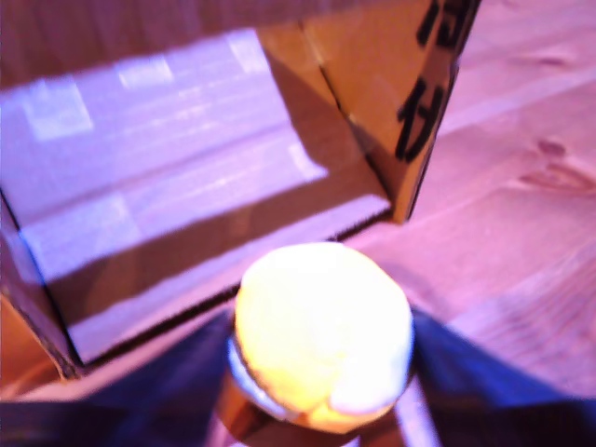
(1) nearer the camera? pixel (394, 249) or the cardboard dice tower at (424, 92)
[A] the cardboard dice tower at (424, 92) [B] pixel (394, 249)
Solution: [A] the cardboard dice tower at (424, 92)
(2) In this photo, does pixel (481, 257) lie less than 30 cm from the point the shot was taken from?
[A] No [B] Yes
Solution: [B] Yes
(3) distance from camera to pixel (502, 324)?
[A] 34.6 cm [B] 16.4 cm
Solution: [B] 16.4 cm
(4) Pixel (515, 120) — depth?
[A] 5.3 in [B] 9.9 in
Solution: [B] 9.9 in
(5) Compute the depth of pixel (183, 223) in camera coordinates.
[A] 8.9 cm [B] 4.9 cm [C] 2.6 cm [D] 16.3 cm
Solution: [D] 16.3 cm
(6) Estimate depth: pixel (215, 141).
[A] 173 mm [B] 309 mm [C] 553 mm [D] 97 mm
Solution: [A] 173 mm
